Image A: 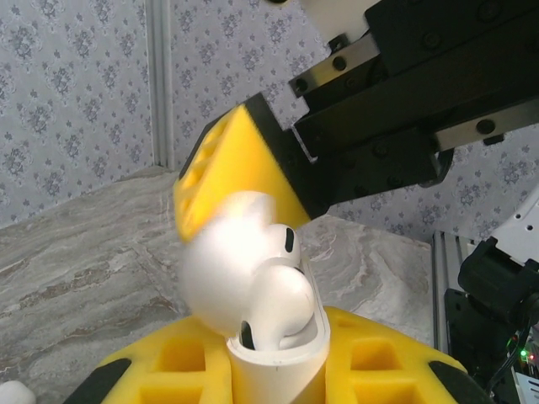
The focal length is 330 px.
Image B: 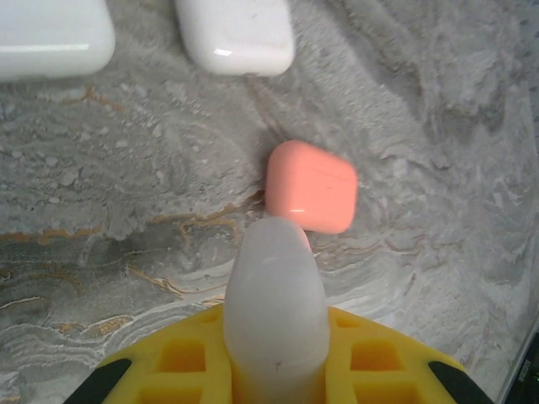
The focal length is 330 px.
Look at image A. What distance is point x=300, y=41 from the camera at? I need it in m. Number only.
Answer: 0.697
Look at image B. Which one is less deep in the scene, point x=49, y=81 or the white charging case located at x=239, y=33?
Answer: point x=49, y=81
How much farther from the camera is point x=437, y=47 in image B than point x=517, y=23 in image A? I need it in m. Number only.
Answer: 0.224
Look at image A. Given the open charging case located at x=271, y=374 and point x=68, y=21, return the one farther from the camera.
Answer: point x=68, y=21
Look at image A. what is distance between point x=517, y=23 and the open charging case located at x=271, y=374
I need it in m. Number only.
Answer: 0.115
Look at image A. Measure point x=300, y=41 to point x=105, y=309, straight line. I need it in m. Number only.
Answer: 0.616
